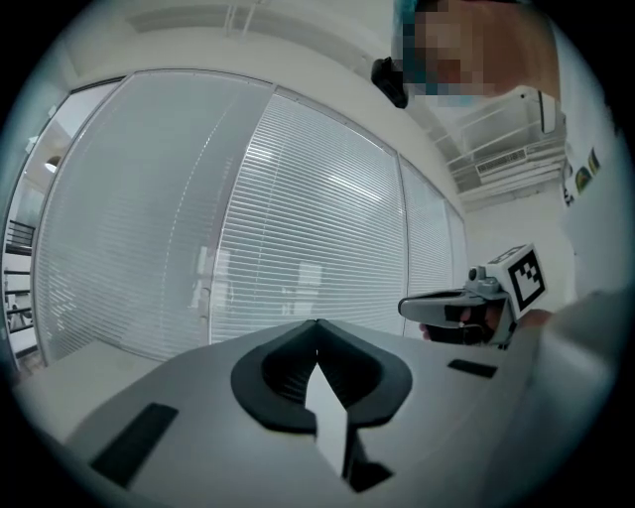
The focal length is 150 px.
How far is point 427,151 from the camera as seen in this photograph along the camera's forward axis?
1.528 metres

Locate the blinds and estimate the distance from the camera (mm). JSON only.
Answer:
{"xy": [298, 228], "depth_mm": 630}

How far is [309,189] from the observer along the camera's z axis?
0.679m

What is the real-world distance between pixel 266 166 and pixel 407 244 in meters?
0.992

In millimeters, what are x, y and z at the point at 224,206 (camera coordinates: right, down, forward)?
(-355, -165, 504)

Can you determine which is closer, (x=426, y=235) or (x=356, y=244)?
(x=356, y=244)

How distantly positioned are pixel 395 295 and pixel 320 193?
2.424ft

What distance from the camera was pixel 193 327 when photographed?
40.1 centimetres

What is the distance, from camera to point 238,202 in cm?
53.0

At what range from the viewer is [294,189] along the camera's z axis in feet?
2.115

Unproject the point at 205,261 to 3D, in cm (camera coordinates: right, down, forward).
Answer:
(-39.5, 4.0, 45.4)

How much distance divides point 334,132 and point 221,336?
1221mm

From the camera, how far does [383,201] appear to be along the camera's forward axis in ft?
2.977

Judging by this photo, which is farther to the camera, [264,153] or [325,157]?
[325,157]

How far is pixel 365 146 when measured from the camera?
922mm

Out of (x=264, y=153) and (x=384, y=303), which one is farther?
(x=384, y=303)

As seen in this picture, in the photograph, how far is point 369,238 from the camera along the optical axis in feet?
2.642

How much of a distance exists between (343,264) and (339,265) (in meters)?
0.023
